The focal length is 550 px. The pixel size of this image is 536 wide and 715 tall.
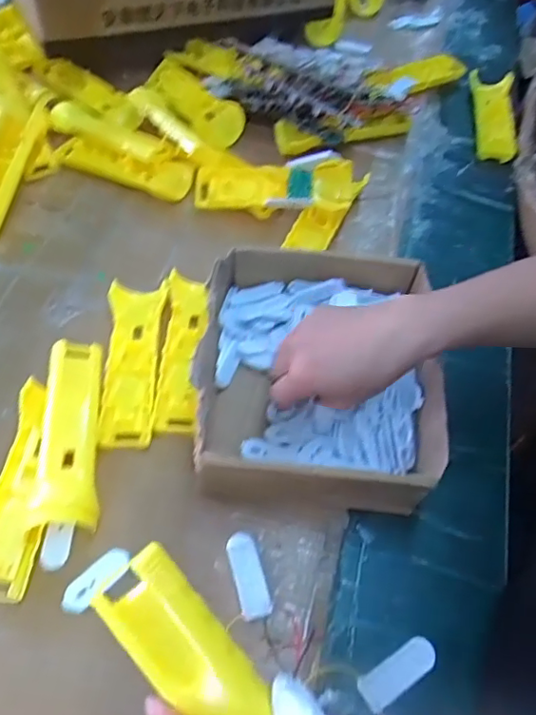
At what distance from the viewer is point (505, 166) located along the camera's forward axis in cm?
65.8

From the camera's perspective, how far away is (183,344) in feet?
1.642

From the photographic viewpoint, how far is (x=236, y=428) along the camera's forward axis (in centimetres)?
68.0

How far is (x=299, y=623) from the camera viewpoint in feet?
1.262

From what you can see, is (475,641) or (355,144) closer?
(475,641)

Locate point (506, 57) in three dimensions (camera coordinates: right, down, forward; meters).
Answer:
(0.344, -0.433, 0.798)

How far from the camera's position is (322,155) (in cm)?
58.9

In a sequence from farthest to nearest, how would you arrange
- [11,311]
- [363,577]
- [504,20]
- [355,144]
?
[504,20]
[355,144]
[11,311]
[363,577]

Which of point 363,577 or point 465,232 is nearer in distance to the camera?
point 363,577

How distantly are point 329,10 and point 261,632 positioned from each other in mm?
789

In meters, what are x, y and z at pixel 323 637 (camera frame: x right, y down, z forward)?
(0.038, 0.193, 0.381)

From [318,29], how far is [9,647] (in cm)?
82.6

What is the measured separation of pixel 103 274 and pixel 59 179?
168 mm

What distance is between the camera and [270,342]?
1.618 ft

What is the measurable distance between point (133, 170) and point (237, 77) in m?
0.207

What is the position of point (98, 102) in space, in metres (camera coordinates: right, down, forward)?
(-0.216, -0.325, 0.703)

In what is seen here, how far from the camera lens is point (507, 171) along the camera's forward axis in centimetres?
65.6

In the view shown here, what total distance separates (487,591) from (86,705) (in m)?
0.282

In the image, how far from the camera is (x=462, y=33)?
2.683 ft

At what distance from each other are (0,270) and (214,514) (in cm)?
33.1

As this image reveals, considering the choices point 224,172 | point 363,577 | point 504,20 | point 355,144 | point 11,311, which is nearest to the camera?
point 363,577

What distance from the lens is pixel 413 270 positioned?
0.488 meters

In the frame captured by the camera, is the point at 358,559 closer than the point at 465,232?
Yes
